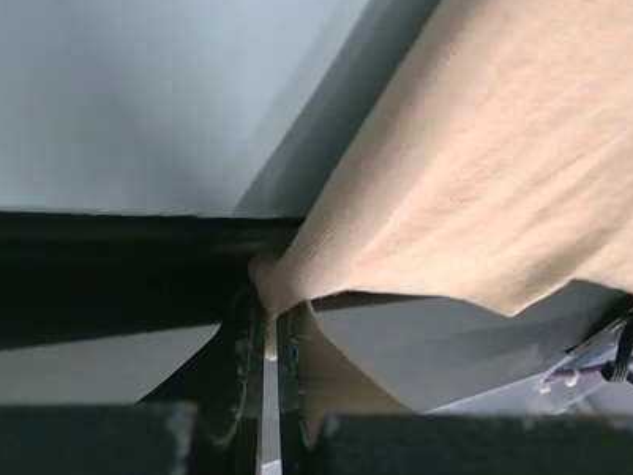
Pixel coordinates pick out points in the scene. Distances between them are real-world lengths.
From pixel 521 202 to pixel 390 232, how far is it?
0.047 metres

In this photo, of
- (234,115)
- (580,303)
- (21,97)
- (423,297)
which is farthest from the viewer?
(580,303)

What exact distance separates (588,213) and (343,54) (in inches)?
5.13

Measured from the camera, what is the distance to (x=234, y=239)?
0.131m

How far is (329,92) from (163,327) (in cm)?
6.3

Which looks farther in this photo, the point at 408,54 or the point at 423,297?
the point at 423,297

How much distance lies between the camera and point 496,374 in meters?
0.352

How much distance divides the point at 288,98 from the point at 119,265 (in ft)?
0.147

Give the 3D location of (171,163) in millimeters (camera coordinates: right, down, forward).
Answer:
(-25, -13, 105)

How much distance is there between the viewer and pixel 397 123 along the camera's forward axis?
116 millimetres

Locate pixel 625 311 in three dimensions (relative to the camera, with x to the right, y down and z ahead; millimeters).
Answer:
(176, 42, 366)

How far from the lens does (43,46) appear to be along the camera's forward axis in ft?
0.246

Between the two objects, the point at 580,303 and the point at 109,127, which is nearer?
the point at 109,127

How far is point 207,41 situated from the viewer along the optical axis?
8.8 cm

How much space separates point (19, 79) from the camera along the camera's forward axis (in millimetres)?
77

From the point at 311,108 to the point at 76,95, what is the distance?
44 mm

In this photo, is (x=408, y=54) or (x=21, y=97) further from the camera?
(x=408, y=54)

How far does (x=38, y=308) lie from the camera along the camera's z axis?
0.109 m

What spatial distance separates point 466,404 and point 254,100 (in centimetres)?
31.4

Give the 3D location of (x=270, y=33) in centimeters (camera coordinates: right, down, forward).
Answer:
(-0.7, -3.1, 9.3)

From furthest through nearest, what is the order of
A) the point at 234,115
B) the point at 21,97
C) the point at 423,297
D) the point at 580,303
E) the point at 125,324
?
1. the point at 580,303
2. the point at 423,297
3. the point at 125,324
4. the point at 234,115
5. the point at 21,97

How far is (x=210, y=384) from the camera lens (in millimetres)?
86

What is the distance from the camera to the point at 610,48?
0.135m
